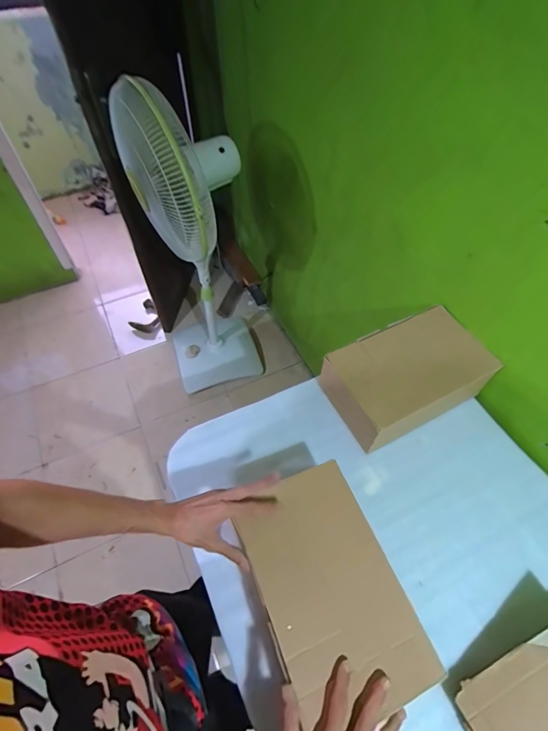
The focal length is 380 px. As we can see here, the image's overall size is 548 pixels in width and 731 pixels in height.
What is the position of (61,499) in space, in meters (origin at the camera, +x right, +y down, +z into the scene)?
(-0.253, 0.159, 0.449)

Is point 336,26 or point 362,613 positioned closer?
point 362,613

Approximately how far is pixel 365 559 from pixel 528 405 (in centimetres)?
46.3

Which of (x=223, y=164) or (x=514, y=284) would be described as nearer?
(x=514, y=284)

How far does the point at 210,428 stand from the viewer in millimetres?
810

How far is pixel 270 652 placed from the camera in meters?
0.579

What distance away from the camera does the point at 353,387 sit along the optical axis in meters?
0.758

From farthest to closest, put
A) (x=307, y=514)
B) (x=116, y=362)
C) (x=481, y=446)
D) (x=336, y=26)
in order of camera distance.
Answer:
(x=116, y=362), (x=336, y=26), (x=481, y=446), (x=307, y=514)

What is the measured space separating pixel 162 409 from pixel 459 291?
54.65 inches

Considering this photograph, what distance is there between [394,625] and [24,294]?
2.627 m

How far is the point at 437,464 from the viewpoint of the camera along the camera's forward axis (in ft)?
2.494

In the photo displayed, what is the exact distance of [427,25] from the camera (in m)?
0.915

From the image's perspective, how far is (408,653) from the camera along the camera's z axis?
504mm

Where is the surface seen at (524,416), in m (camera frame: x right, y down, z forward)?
(0.513, 0.105, 0.770)

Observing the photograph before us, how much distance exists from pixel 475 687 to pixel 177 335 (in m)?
1.805

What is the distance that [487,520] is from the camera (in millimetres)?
703

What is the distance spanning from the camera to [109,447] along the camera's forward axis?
1678 mm

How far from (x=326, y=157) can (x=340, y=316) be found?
587 millimetres

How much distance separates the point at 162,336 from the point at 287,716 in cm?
184.1

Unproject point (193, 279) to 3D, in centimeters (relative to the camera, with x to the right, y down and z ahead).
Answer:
(-50.1, -53.0, 233.4)

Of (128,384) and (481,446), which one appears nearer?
(481,446)

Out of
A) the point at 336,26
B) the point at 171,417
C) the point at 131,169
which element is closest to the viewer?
the point at 131,169

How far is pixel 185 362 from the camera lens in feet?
6.129
